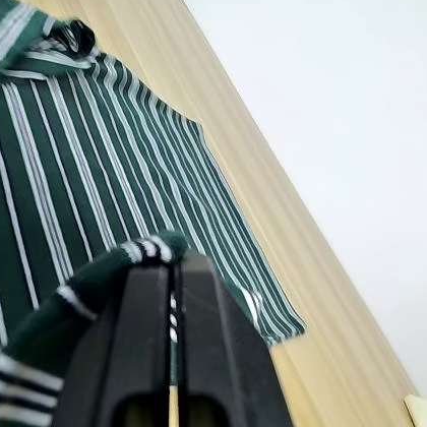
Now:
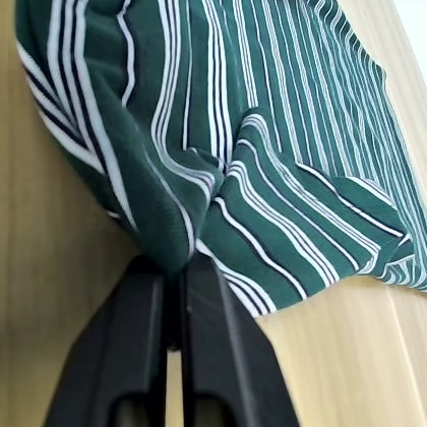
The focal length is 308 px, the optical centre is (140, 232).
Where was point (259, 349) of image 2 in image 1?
on the gripper
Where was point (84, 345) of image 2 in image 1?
on the gripper
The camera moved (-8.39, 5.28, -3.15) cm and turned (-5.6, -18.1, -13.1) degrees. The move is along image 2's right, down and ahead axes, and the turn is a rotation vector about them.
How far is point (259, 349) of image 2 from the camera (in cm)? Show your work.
In image 1: it moves with the camera, so can't triangulate
Depth by eye ≈ 6.2 cm
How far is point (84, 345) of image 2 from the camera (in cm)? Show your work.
In image 1: it moves with the camera, so can't triangulate
Depth by eye ≈ 6.4 cm
